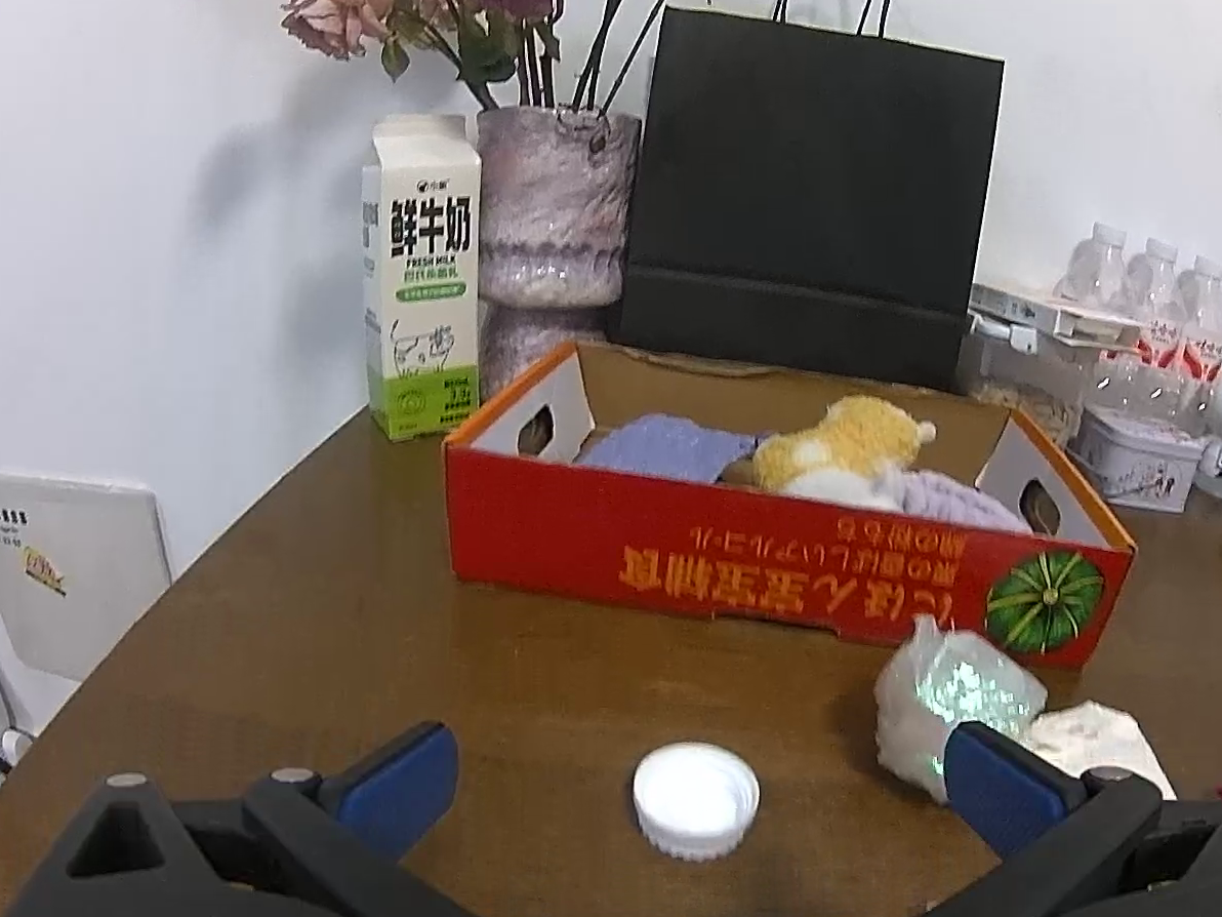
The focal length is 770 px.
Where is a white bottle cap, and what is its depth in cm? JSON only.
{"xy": [696, 800], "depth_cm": 23.4}
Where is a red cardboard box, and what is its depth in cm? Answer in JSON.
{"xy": [788, 574], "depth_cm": 33.7}
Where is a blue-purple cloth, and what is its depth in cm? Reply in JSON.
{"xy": [665, 450], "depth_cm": 44.7}
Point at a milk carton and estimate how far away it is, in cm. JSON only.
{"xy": [421, 277], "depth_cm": 47.2}
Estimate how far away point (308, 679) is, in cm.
28.2
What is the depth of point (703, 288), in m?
0.527
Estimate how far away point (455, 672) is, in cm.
30.2
